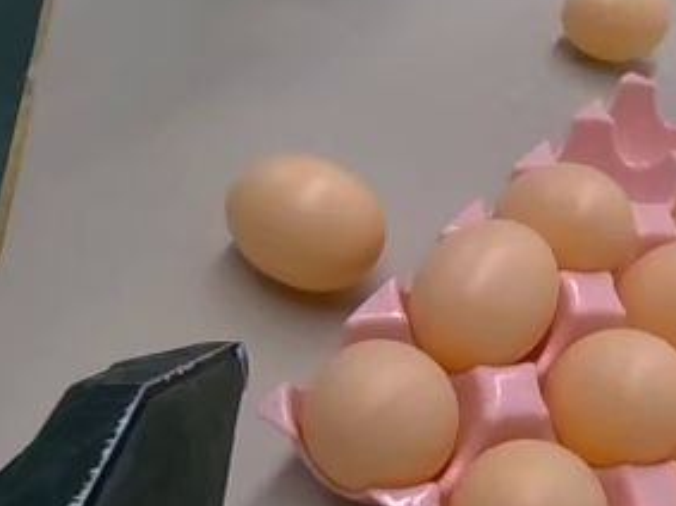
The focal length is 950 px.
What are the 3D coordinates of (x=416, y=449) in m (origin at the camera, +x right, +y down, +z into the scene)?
(0.019, 0.046, 0.222)

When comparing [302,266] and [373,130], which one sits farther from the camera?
[373,130]

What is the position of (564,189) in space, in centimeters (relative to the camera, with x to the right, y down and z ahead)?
(6.9, -2.0, 28.5)

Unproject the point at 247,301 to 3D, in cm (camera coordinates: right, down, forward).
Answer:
(-2.6, 1.5, 29.2)

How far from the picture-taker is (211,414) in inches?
3.65

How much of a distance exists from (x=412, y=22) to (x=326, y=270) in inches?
7.00

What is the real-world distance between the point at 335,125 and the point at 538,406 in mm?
154

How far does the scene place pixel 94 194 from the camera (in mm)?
311

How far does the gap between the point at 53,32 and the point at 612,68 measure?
23.1cm

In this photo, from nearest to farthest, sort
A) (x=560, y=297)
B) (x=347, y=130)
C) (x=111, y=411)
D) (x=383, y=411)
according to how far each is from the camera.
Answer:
(x=111, y=411)
(x=383, y=411)
(x=560, y=297)
(x=347, y=130)

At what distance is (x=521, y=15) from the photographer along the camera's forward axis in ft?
1.444

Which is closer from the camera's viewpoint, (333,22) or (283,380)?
(283,380)

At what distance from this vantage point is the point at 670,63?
0.437 m

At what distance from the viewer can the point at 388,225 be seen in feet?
1.073

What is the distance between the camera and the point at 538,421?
238mm

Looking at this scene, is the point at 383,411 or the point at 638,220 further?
the point at 638,220

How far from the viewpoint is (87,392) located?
7.8 cm

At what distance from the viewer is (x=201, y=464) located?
0.290ft

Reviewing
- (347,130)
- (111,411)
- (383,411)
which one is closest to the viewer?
(111,411)

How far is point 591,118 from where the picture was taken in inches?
13.43

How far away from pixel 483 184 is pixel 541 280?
10.0 cm

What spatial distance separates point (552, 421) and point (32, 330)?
0.142 metres

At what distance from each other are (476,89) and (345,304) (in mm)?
136
